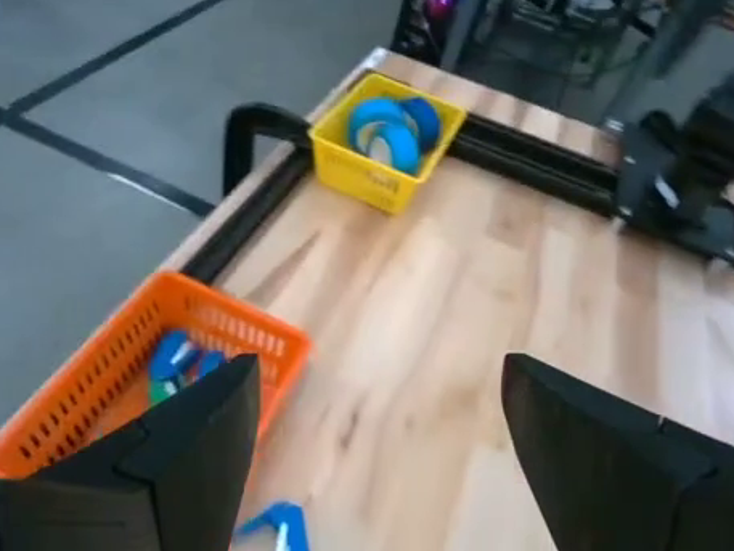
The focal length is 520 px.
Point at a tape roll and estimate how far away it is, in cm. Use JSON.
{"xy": [378, 111], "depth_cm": 50.7}
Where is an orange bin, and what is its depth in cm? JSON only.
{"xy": [93, 394], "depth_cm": 30.9}
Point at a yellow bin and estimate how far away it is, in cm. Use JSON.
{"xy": [350, 172], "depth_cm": 48.3}
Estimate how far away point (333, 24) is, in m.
2.706
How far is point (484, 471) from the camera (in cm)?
34.8
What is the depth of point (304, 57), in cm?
244.1
